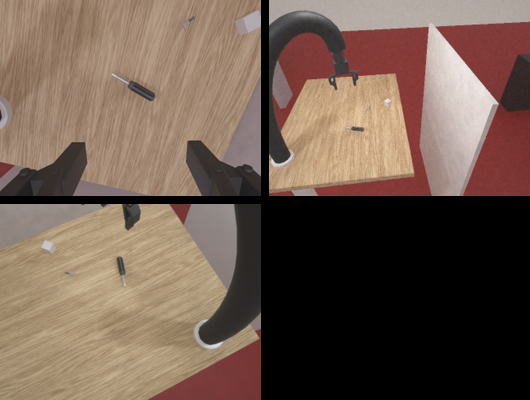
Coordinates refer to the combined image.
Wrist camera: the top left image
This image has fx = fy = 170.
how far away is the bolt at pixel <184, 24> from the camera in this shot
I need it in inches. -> 13.5 inches
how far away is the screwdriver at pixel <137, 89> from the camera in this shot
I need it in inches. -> 14.6 inches
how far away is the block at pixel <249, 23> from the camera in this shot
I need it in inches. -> 12.7 inches
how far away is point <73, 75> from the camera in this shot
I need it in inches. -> 15.3 inches
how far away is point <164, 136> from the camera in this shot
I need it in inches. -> 16.3 inches
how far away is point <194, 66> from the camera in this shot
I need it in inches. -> 14.7 inches
